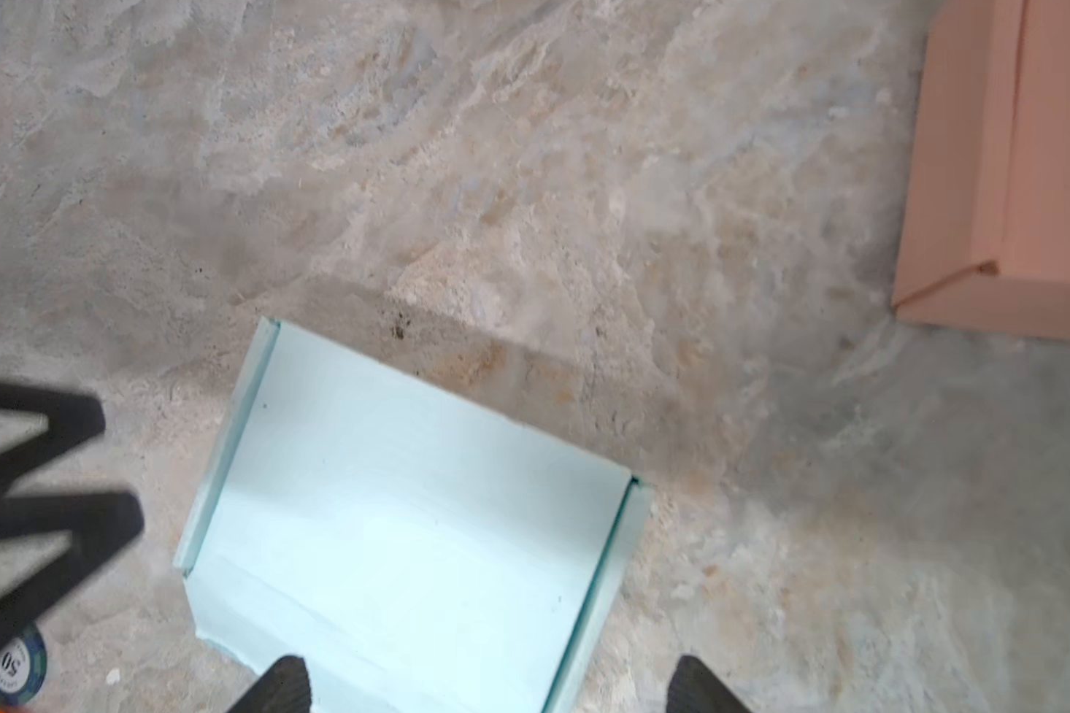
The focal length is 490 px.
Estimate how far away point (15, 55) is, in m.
0.294
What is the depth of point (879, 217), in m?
0.185
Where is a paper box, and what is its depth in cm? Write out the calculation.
Location: (409, 554)
Endpoints: (199, 490), (589, 658)
Span in pixels = √((589 − 199)² + (658 − 490)²) = 425 px
Real span ≈ 15.6 cm
Depth = focal length × real span / span in pixels = 490 × 15.6 / 425 = 18.0 cm
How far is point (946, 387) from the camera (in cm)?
17.6
